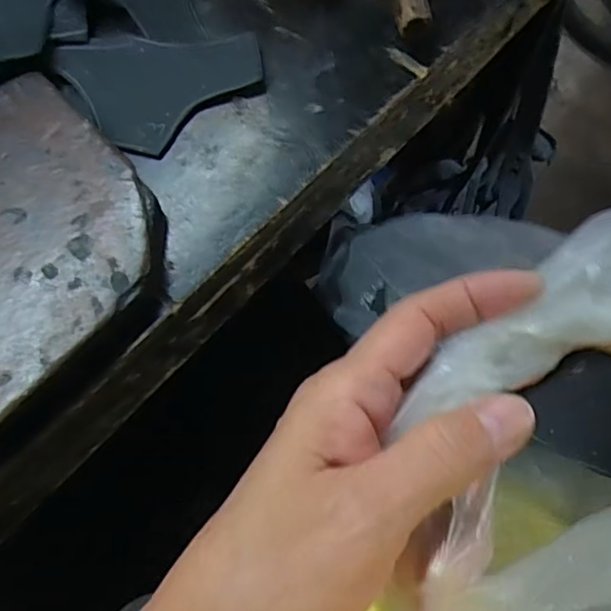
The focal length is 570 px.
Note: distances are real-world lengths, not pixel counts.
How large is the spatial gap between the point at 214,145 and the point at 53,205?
0.332 feet

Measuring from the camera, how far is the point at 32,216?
0.32m

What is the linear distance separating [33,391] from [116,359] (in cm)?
4.6

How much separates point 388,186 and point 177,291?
60.9cm

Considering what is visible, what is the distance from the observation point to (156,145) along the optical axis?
35.4cm

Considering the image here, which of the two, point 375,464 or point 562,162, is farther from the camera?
point 562,162

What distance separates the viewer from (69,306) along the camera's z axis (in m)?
0.30

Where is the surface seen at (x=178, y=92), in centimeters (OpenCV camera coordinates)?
(-8.1, -13.6, 36.6)

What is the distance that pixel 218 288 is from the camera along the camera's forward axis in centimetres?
35.0

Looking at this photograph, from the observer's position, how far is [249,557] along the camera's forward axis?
0.500 feet

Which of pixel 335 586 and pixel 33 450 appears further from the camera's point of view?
pixel 33 450

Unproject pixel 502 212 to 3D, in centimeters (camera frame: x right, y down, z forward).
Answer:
(29.8, -14.0, 86.6)

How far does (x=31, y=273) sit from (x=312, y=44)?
228 millimetres

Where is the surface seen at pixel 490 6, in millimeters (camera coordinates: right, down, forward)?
(126, -204, 392)

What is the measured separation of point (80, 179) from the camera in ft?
1.07

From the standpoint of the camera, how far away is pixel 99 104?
36.2 cm

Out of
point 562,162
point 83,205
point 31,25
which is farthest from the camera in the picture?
point 562,162

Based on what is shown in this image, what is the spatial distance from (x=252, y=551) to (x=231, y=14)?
34.9 centimetres

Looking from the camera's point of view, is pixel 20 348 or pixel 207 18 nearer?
pixel 20 348

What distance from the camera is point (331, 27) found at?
1.257ft

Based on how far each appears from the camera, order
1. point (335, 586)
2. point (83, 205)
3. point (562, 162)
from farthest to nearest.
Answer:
1. point (562, 162)
2. point (83, 205)
3. point (335, 586)

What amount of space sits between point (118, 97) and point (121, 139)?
0.03 metres

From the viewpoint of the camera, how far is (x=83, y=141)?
0.34 m
